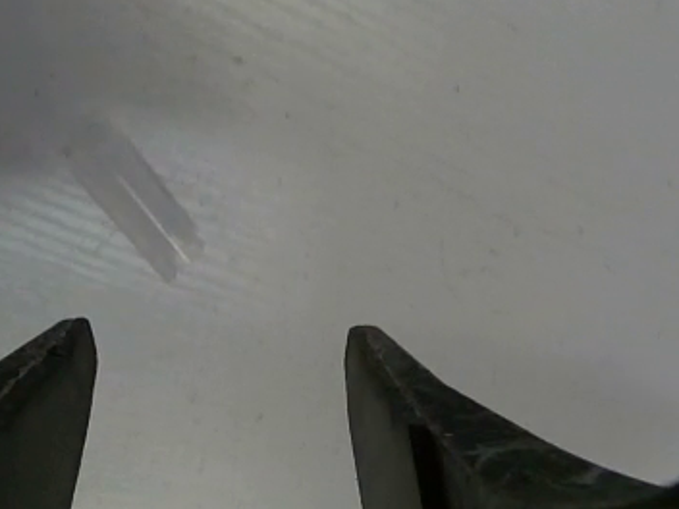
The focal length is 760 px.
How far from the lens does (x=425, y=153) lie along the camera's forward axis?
0.22m

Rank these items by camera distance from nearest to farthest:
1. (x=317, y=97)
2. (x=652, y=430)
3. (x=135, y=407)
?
(x=317, y=97) < (x=135, y=407) < (x=652, y=430)

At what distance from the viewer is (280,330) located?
0.750ft

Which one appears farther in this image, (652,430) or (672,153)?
(652,430)

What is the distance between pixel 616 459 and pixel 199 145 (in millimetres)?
227

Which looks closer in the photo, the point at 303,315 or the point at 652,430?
the point at 303,315

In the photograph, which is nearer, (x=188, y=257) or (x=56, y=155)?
(x=56, y=155)

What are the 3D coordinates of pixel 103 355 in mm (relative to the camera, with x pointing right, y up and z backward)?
(-67, -29, -209)

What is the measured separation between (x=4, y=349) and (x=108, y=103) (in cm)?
7.4

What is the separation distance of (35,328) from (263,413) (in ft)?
0.26

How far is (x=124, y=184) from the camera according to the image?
189 mm

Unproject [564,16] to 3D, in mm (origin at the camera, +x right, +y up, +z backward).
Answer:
(62, 66, -218)

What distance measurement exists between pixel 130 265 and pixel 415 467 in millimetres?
128

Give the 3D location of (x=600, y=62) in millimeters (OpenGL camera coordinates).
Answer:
(75, 56, -230)

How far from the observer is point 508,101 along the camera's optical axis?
0.732 ft

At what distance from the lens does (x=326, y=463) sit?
0.26m

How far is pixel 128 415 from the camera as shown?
0.725ft

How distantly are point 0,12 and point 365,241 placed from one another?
117mm

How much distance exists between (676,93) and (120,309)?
0.18m

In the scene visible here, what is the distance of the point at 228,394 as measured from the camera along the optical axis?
9.13 inches

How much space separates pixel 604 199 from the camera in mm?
255

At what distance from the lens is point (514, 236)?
24.7cm

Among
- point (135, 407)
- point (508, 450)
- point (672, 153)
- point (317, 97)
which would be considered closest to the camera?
point (508, 450)
